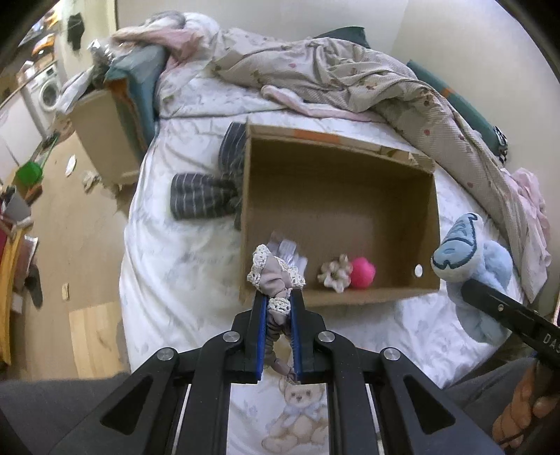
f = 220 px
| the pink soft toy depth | 0.295 metres |
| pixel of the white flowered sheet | (x=182, y=265) |
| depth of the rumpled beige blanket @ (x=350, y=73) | 0.571 metres |
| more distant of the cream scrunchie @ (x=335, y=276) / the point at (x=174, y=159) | the point at (x=174, y=159) |
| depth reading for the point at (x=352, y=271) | 0.301 metres |
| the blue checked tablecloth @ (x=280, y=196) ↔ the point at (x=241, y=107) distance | blue checked tablecloth not found |
